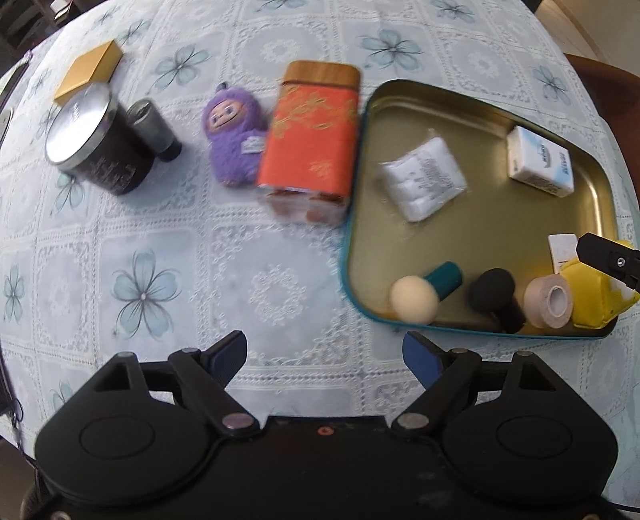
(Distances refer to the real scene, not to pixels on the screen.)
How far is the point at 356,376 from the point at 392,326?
49mm

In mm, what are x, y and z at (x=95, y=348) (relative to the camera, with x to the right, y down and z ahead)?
(-230, 82, 222)

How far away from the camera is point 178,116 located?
10.12 inches

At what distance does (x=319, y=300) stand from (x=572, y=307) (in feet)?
0.775

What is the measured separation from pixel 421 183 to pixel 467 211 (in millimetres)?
60

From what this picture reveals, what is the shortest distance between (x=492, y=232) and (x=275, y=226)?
7.58 inches

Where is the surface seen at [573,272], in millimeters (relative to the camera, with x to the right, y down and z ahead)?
(229, 7, 210)

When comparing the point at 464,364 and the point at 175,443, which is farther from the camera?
the point at 464,364

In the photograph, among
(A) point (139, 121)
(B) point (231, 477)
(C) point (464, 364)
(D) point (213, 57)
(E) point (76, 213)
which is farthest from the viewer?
(D) point (213, 57)

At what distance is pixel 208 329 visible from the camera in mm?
228

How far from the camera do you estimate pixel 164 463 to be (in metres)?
0.043

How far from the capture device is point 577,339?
0.751 ft

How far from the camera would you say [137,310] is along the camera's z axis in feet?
0.751

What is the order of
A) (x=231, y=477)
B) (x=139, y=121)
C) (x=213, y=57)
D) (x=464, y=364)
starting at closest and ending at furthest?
1. (x=231, y=477)
2. (x=464, y=364)
3. (x=139, y=121)
4. (x=213, y=57)

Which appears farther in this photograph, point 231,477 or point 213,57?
point 213,57

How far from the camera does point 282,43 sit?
0.273 metres

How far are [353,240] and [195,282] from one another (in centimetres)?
13.6

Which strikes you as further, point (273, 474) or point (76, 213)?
point (76, 213)

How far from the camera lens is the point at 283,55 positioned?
0.886 feet

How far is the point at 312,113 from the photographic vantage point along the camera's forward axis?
18.8cm

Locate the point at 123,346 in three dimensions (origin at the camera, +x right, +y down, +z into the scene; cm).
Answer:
(-19.0, 7.6, 22.3)

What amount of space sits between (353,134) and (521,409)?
186 millimetres

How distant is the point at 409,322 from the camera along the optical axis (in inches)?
8.15
